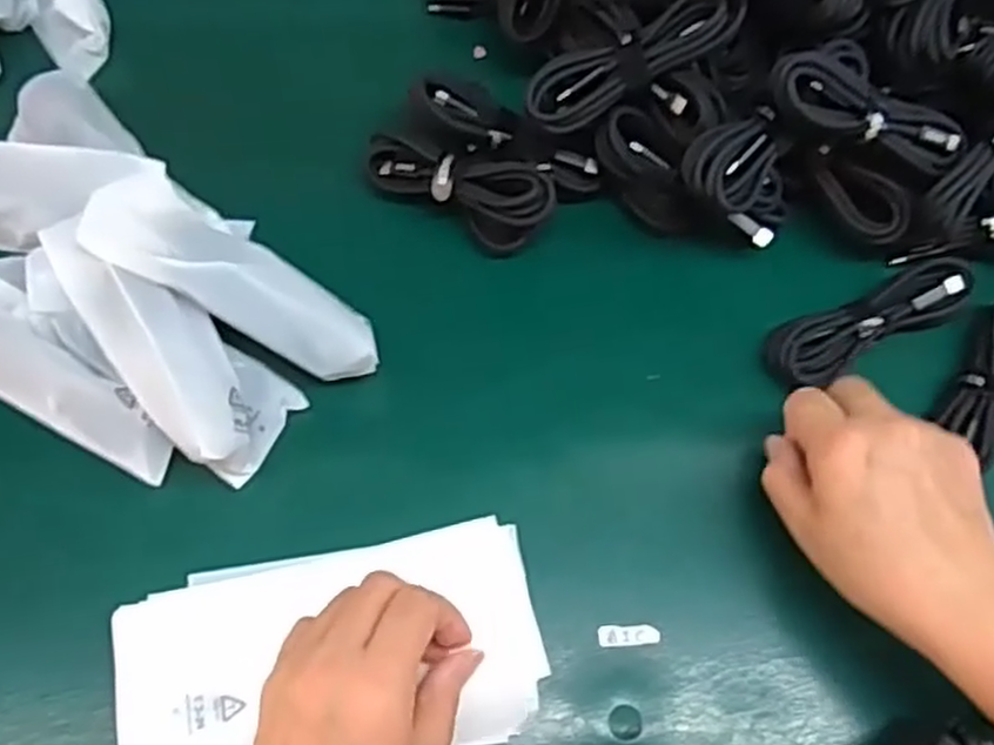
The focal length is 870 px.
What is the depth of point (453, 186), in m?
0.45
